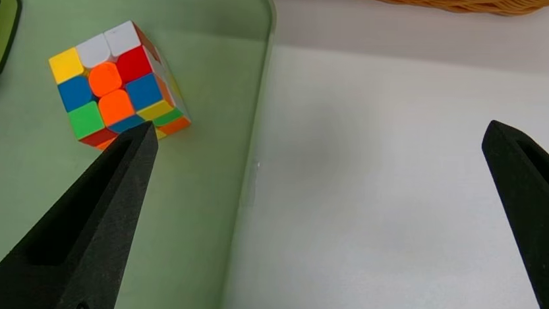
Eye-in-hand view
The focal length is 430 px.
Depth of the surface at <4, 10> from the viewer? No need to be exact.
Approximately 31 cm

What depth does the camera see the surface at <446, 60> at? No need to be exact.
Approximately 29 cm

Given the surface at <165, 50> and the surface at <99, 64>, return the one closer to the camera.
The surface at <99, 64>

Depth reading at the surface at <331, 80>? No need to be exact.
Approximately 30 cm

